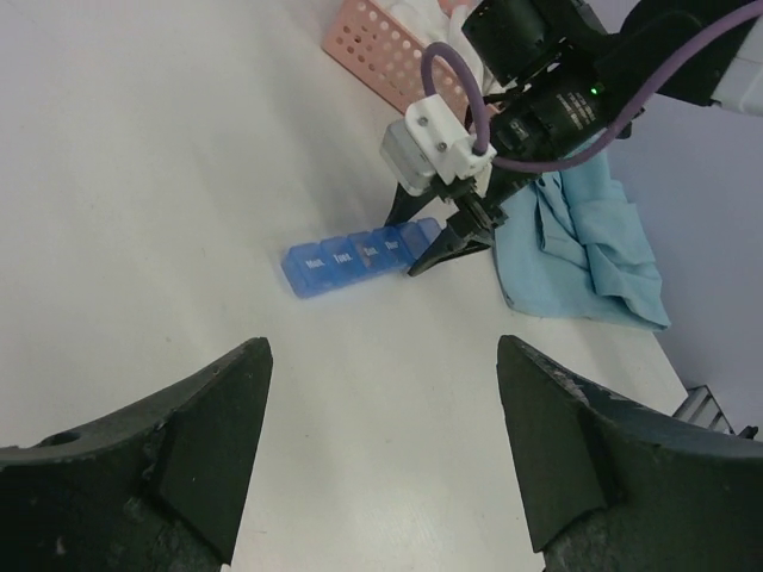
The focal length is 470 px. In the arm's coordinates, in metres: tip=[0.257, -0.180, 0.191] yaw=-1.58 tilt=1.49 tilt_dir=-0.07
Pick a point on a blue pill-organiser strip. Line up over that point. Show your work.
Blue pill-organiser strip: pixel (316, 268)
Spot straight below the gripper: (214, 460)
Offset right in the image: about 0.041 m
Offset up in the image: about 0.138 m
Image right, in the arm's axes = (cos(yaw), sin(yaw)) = (cos(-1.58), sin(-1.58)) = (-0.009, -1.000)
Image up, in the arm's axes = (-sin(yaw), cos(yaw)) = (1.000, -0.009)
Move = offset right * image right + offset up * image up = 0.041 * (-0.009, -1.000) + 0.138 * (1.000, -0.009) = (0.138, -0.042) m
Target = tip + move = (0.257, -0.180) + (0.138, -0.042) = (0.395, -0.222) m
Length of the move = sqrt(0.138^2 + (-0.042)^2) = 0.144 m
Lined up to begin with (within 0.02 m)? 0.144 >= 0.02, so no
